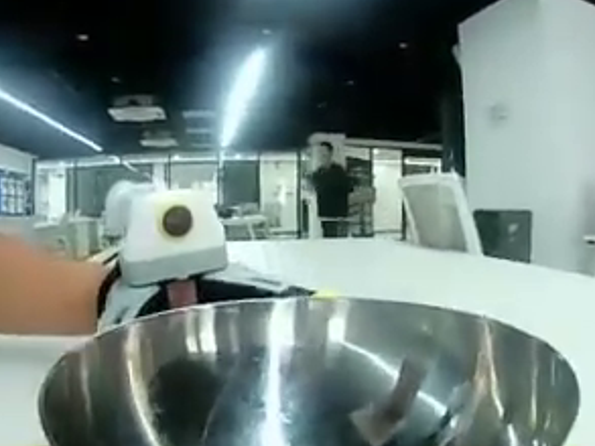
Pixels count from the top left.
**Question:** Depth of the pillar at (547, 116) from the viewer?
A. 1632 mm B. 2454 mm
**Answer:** B. 2454 mm

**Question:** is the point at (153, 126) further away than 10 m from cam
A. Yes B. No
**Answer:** B. No

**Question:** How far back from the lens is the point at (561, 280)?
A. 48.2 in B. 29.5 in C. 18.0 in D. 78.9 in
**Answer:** B. 29.5 in

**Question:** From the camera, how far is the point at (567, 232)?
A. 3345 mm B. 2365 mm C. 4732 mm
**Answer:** B. 2365 mm

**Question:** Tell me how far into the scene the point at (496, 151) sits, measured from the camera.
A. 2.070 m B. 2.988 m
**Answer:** B. 2.988 m

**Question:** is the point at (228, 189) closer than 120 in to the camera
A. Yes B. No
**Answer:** B. No

